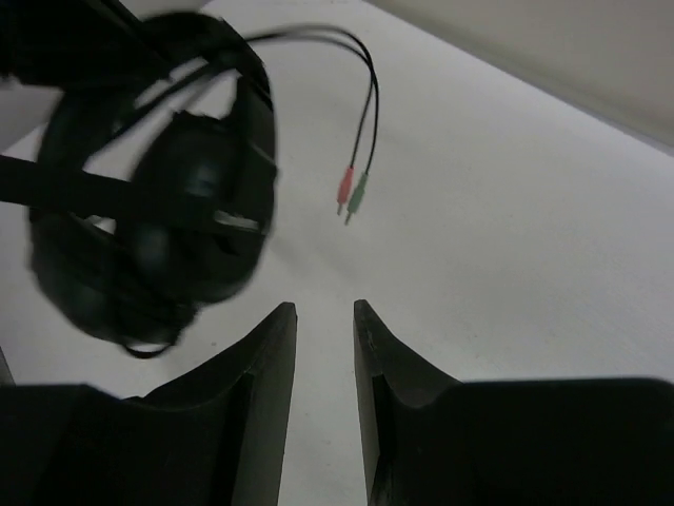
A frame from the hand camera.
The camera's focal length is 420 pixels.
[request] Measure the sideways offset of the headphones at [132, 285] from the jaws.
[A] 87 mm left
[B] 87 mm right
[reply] [A] 87 mm left
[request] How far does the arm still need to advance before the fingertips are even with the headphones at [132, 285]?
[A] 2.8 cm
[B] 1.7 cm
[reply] [A] 2.8 cm
